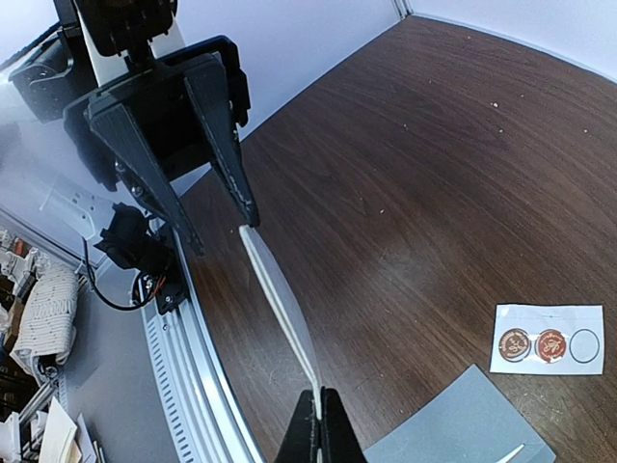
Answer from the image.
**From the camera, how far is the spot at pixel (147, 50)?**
Its depth is about 5.8 inches.

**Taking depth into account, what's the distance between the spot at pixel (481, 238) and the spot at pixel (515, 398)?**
Best guess: 6.8 inches.

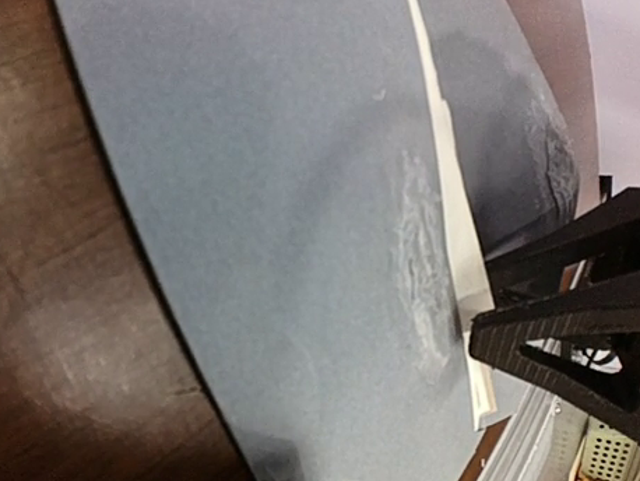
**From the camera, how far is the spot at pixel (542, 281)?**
Its depth is about 6.4 inches.

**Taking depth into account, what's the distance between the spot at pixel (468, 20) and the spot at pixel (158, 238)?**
Best guess: 5.5 inches.

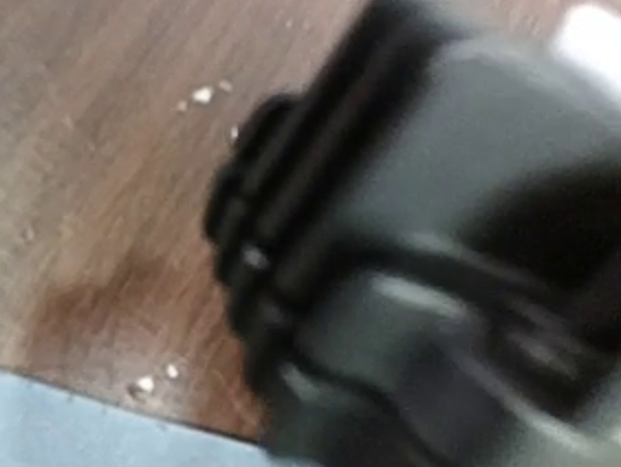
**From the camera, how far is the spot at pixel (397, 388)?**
Its depth is about 1.4 inches.

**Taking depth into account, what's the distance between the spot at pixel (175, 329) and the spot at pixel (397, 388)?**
Best guess: 3.3 inches.

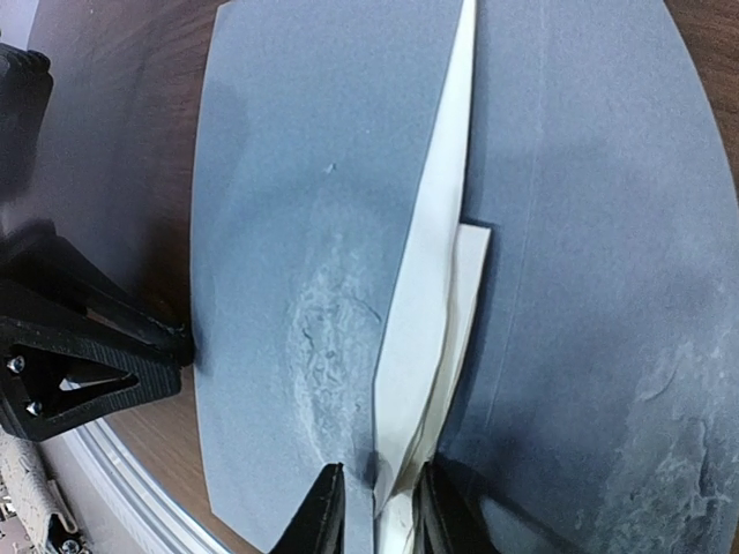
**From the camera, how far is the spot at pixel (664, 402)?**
Its depth is about 2.5 inches.

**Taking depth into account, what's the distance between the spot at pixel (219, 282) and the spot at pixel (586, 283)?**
Best guess: 4.2 inches.

